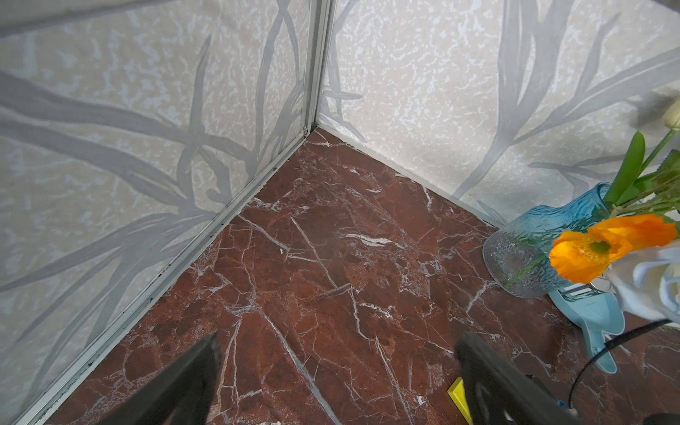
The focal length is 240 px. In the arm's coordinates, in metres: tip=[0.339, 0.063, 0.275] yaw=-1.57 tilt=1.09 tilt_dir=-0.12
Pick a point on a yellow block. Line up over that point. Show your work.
Yellow block: at (452, 391)
Spot straight below the gripper: (293, 374)
Offset right in the image ≈ 0.222 m
Offset up in the image ≈ -0.017 m
Image right, in the arm's axes = (cos(yaw), sin(yaw)) = (cos(-1.57), sin(-1.57)) = (0.001, -1.000)
Image up, in the arm's axes = (-sin(yaw), cos(yaw)) = (1.000, 0.001)
Move = offset right × image right + offset up × image up = 0.222 × (0.001, -1.000) + (-0.017) × (1.000, 0.001) = (-0.017, -0.222) m
Goal = tip + move = (0.339, 0.063) + (-0.017, -0.222) = (0.322, -0.159) m
Distance to move = √((-0.017)² + (-0.222)²) = 0.223 m
Lined up before moving (within 0.02 m)? 0.223 ≥ 0.02, so no
